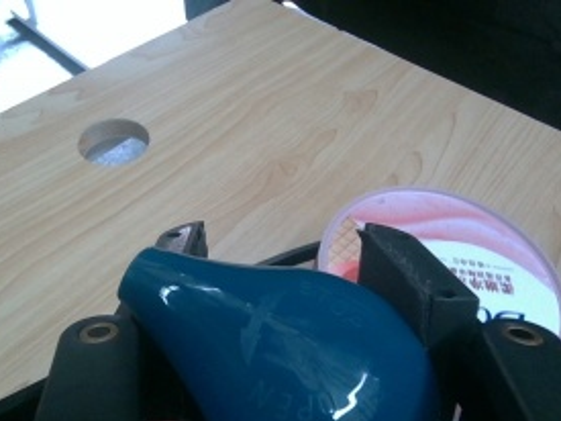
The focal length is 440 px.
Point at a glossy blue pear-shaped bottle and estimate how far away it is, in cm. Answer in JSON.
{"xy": [294, 352], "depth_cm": 7.3}
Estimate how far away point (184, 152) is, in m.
0.310
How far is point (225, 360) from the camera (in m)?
0.074
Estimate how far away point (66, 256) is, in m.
0.254
